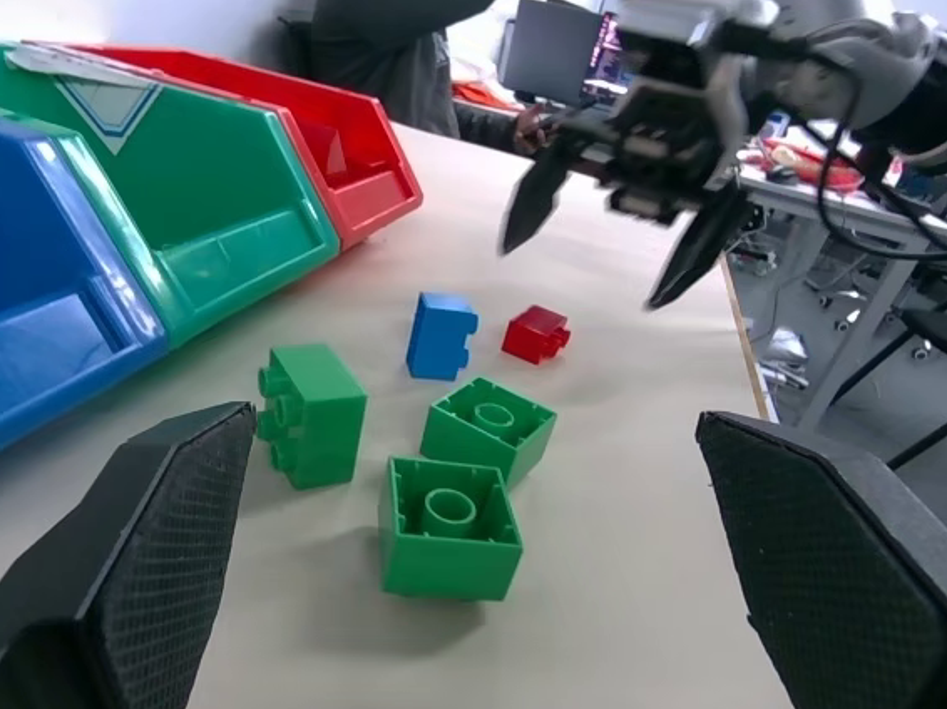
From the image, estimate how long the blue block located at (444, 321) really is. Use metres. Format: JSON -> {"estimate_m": 0.034}
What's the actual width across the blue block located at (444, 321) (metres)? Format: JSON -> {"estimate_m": 0.022}
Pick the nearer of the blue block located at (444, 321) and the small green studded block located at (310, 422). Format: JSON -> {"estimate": "small green studded block"}
